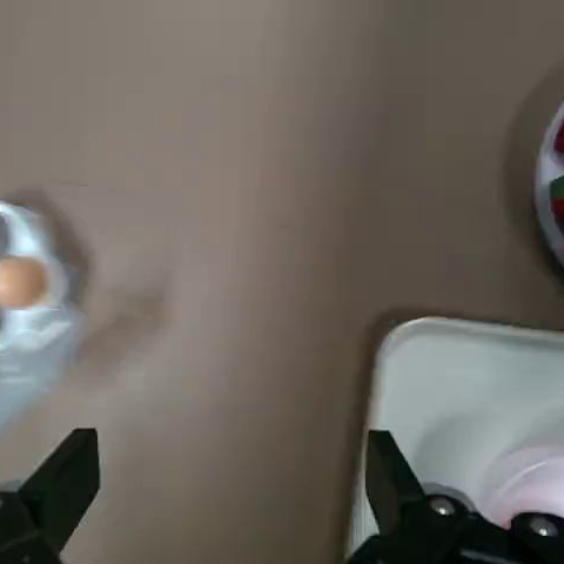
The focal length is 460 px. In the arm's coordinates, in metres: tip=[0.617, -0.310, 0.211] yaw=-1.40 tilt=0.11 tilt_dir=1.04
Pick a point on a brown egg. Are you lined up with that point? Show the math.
Brown egg: at (18, 282)
Where the gripper would land: (277, 337)
Gap right in the image ≈ -0.185 m
Gap up in the image ≈ 0.047 m
Image right, in the arm's axes = (cos(yaw), sin(yaw)) = (cos(-1.40), sin(-1.40)) = (0.170, -0.985)
Image up, in the arm's axes = (-sin(yaw), cos(yaw)) = (0.985, 0.170)
Move = gap right · image right + gap up · image up = -0.185 · (0.170, -0.985) + 0.047 · (0.985, 0.170) = (0.015, 0.190) m
Target = tip + move = (0.617, -0.310) + (0.015, 0.190) = (0.632, -0.120) m
Length of the move = √(0.015² + 0.190²) = 0.191 m
Lined up (within 0.02 m)? 0.191 ≥ 0.02, so no
